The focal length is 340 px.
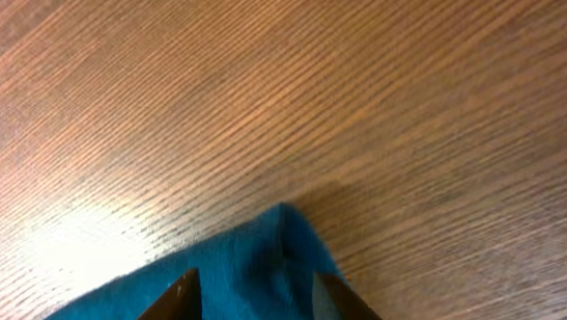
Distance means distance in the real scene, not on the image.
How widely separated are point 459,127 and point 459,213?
1.21 inches

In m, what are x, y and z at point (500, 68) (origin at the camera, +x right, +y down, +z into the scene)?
(0.076, -0.032, 0.121)

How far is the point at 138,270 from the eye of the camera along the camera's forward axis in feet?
0.51

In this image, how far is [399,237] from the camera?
128 mm

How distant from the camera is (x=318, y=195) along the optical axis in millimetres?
135

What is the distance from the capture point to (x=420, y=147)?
12.7cm

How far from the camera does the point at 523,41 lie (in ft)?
0.39

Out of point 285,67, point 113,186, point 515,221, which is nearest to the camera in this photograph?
point 515,221

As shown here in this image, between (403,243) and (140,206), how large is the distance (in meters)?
0.12

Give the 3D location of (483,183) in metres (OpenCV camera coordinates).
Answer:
(0.070, 0.008, 0.121)

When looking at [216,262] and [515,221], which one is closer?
[515,221]

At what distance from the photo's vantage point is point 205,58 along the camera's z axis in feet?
0.49

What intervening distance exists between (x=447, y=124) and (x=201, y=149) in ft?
0.33

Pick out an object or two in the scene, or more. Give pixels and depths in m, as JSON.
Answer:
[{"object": "shirt", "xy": [249, 266], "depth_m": 0.139}]

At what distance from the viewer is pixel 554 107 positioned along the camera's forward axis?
0.12 metres

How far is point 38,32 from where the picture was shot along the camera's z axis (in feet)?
0.57

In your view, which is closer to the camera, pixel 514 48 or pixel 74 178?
pixel 514 48

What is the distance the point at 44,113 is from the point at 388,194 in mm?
177
